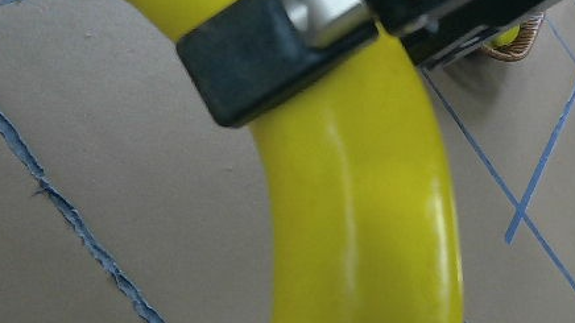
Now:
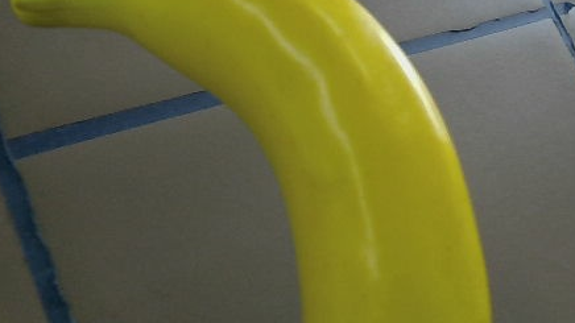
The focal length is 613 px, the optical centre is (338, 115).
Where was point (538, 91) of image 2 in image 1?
out of view
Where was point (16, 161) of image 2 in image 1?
out of view
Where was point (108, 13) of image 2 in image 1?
moved
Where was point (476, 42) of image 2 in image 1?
out of view
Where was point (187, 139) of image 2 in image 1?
out of view
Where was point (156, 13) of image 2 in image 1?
moved
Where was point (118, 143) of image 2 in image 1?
out of view
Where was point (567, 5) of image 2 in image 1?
out of view
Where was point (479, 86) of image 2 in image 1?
out of view
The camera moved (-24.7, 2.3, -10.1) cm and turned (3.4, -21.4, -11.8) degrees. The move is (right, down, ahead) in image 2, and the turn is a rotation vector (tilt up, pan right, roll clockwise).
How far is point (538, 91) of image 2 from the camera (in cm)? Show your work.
Match in image 1: out of view, so can't triangulate
Depth by eye: about 44.6 cm
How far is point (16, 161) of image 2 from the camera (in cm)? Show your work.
Match in image 1: out of view, so can't triangulate
Depth by eye: about 27.0 cm
